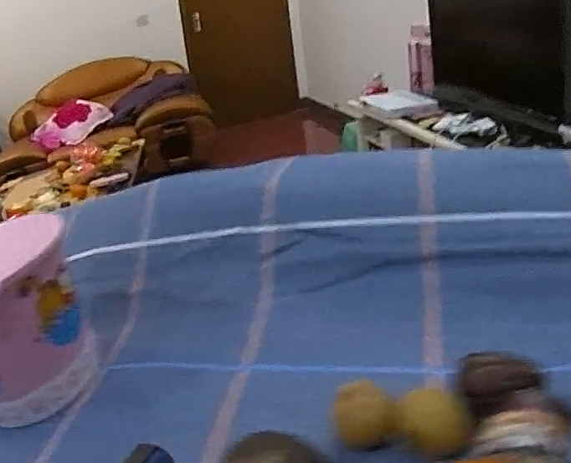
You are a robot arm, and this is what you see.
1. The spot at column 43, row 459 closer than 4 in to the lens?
no
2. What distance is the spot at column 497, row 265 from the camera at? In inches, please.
9.9 in, roughly.
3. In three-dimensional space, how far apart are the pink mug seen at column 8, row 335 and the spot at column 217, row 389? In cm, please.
The distance is about 10.8 cm.
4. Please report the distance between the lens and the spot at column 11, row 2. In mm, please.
Looks like 3434 mm.
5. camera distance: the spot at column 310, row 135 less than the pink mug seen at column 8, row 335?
no
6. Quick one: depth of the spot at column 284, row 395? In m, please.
It's about 0.226 m away.
